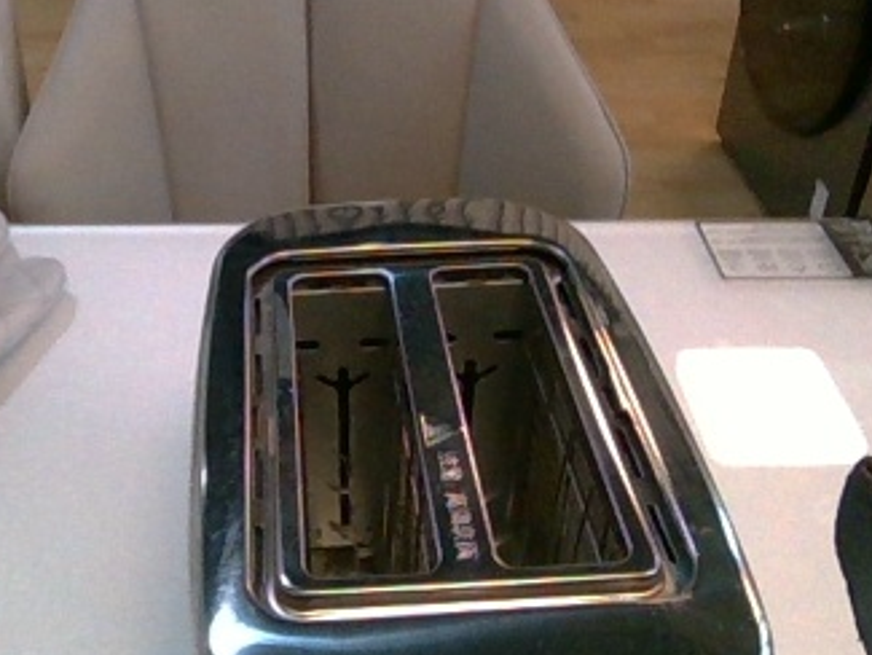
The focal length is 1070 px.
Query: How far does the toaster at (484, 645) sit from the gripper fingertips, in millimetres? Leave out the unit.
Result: 185
